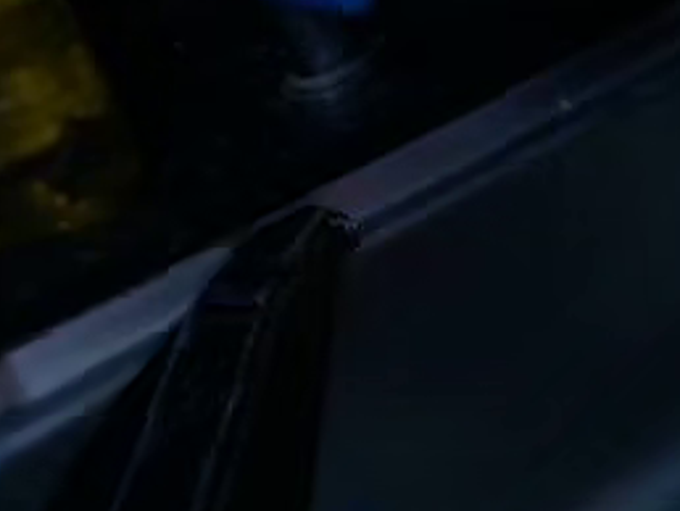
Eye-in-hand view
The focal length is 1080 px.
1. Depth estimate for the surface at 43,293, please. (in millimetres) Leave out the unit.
398
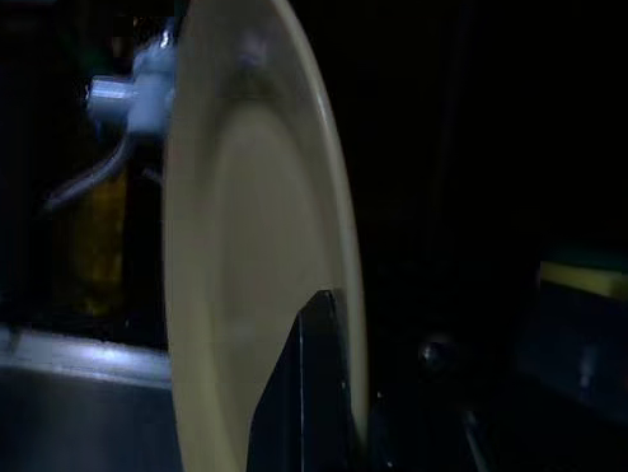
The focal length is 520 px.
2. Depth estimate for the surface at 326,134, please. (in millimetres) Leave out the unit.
78
